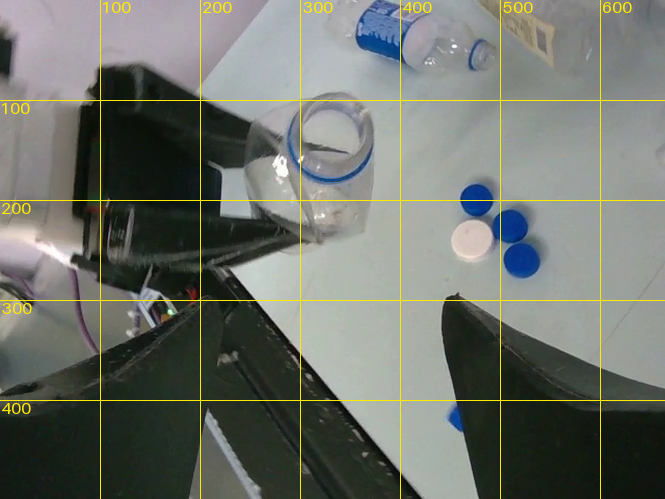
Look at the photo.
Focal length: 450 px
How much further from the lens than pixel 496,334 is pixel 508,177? It's 0.333 m deeper.
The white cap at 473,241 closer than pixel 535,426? No.
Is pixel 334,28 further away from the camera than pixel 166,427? Yes.
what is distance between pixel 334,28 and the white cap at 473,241 The distance is about 0.355 m.
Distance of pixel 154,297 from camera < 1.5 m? Yes.
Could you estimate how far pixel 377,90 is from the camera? Somewhere near 0.551 m.
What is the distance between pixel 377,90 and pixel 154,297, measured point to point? My estimate is 0.401 m.
